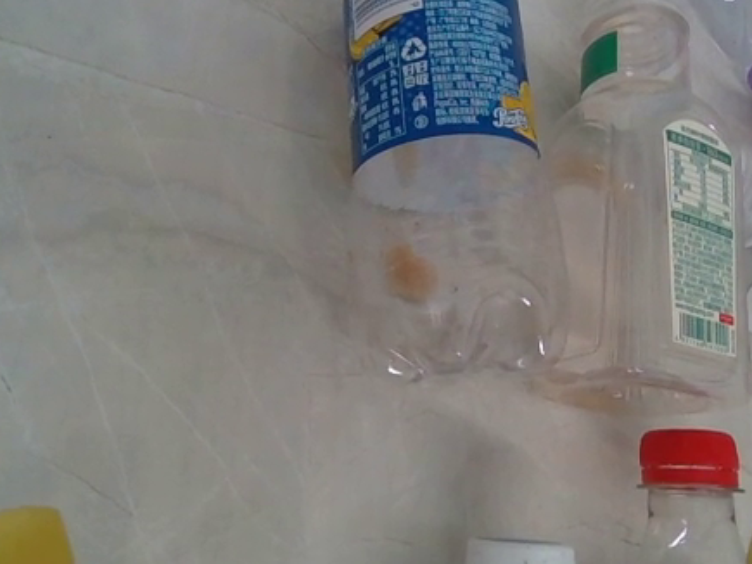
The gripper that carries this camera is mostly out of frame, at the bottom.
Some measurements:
<question>Figure out the three-component gripper-frame offset to the blue-labelled bottle @ 457,256. Answer in cm. Leave out the unit. Use signs: + is left and down and forward.</question>
<answer>[-1.3, -0.1, 9.5]</answer>
<question>Work out how far left or right the red cap is from the claw. Answer in cm. Leave out the unit. Count left as positive.</question>
<answer>-8.4</answer>
<question>How far ahead, along the approach direction, is the red cap from the gripper fingers? Answer in cm. Leave out the unit.</question>
<answer>9.7</answer>
